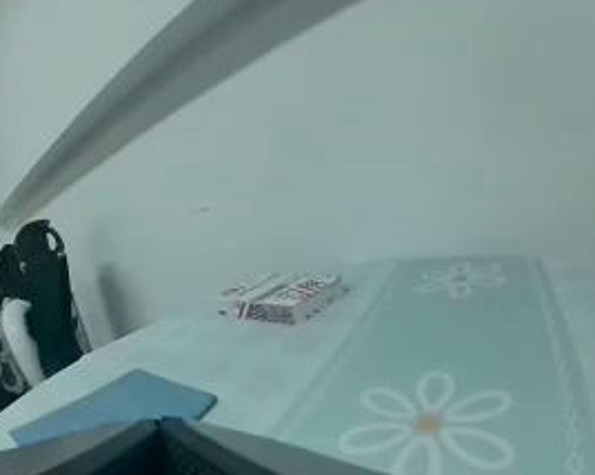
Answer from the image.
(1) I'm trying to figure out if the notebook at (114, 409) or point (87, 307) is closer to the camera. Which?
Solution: The notebook at (114, 409)
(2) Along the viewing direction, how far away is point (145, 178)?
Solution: 1.18 m
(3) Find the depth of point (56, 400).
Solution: 0.42 m
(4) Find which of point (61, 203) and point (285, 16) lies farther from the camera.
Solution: Point (61, 203)
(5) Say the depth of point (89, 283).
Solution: 1.59 m
